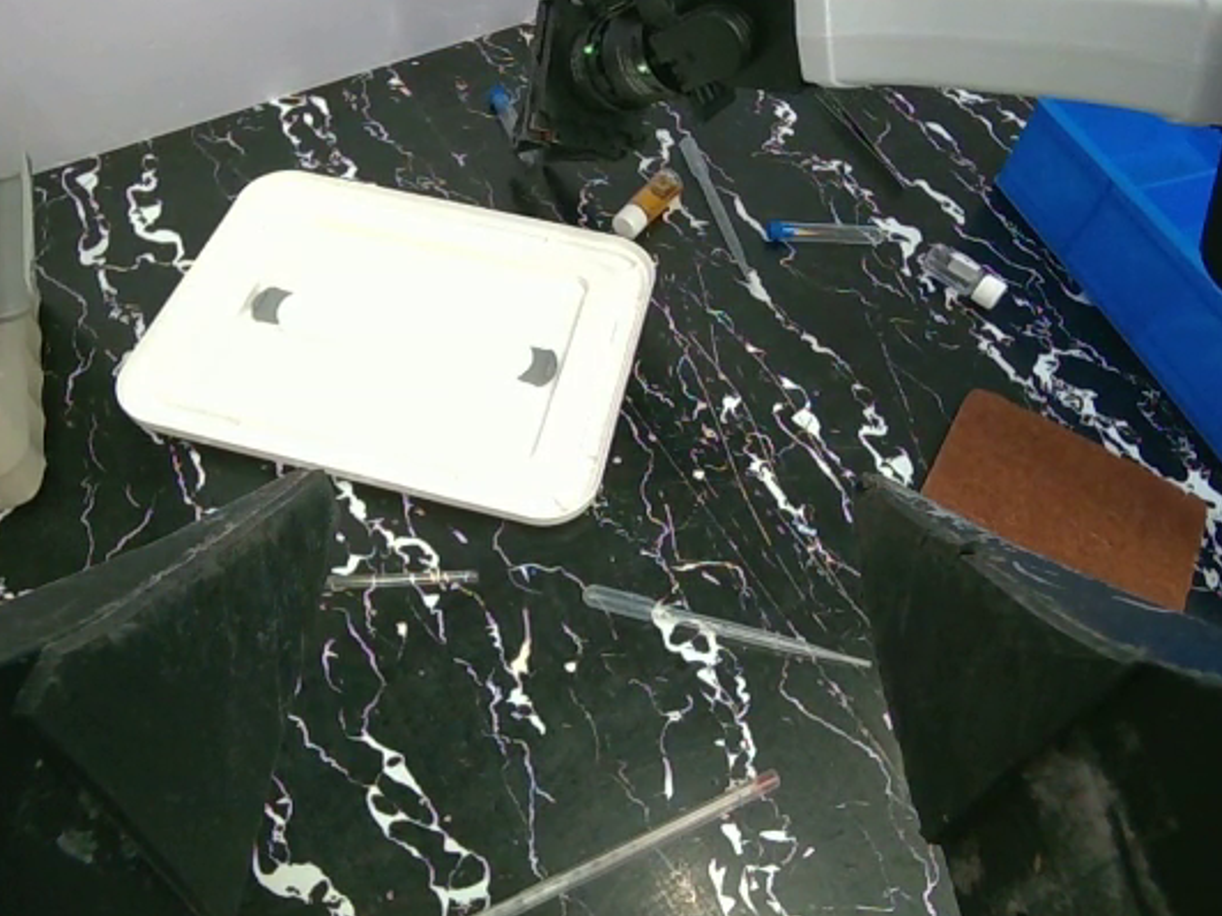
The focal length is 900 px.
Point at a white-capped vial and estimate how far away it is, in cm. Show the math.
Pixel: (946, 265)
Edges: (925, 251), (999, 297)
Apparent span = sqrt((999 - 925)**2 + (297 - 251)**2) = 87 px
Real span ~ 5.8 cm
Distance = focal length * real span / apparent span = 900 * 5.8 / 87 = 60.0 cm
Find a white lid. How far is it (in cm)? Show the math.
Pixel: (403, 341)
Edges: (180, 283), (622, 392)
Apparent span = sqrt((622 - 180)**2 + (392 - 283)**2) = 455 px
Real span ~ 29.2 cm
Distance = focal length * real span / apparent span = 900 * 29.2 / 455 = 57.8 cm
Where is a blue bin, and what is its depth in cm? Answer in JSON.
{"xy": [1110, 185], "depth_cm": 57.9}
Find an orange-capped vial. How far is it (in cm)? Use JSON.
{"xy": [654, 199], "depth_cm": 64.8}
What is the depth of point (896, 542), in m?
0.127
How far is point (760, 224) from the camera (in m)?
0.653
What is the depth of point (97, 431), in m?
0.528
